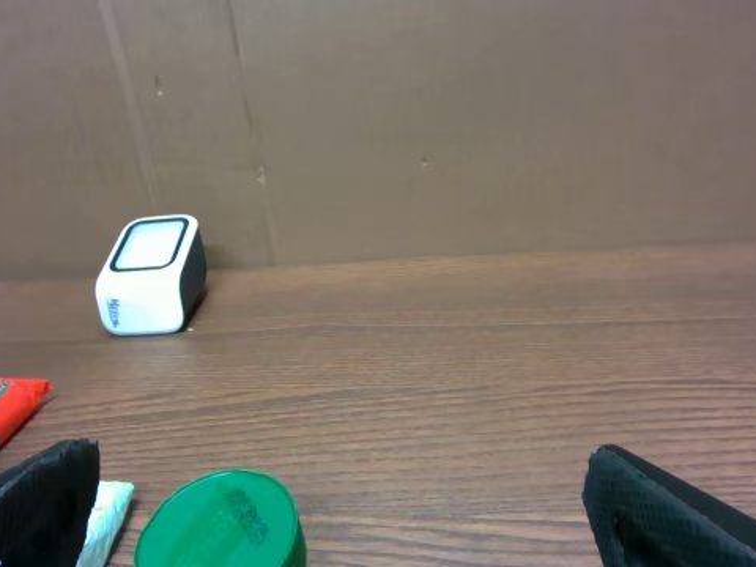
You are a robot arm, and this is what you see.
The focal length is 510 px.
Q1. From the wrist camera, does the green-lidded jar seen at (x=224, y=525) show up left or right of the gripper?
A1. left

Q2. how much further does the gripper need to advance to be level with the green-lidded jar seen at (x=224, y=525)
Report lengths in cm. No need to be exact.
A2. 7 cm

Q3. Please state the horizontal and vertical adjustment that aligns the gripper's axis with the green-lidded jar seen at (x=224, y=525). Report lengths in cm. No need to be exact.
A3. 5 cm left and 11 cm down

